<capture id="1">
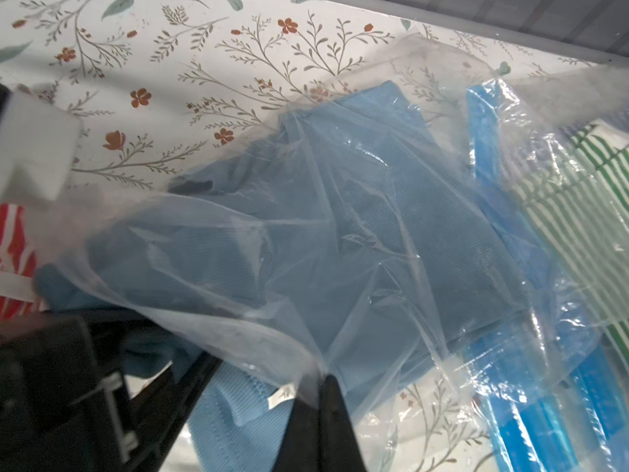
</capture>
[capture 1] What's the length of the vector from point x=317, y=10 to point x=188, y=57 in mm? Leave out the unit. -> 139
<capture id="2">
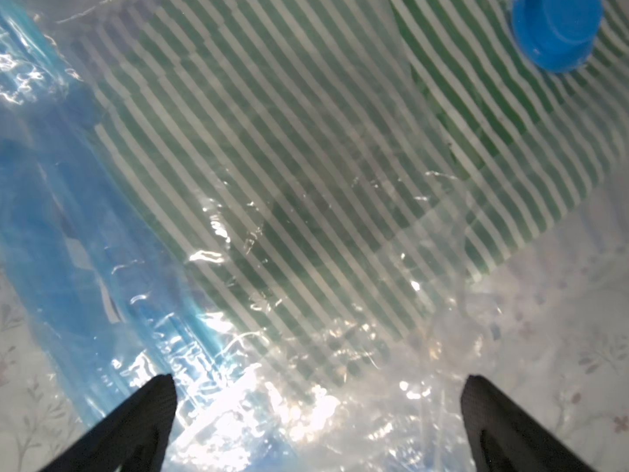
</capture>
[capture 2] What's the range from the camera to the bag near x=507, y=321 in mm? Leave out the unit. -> 184
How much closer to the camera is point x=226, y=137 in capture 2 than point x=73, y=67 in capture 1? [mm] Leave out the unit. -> 105
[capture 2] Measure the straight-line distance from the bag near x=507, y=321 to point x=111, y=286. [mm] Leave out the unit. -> 225
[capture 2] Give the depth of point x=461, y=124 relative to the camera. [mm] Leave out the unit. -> 149
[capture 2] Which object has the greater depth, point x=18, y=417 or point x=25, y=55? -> point x=18, y=417
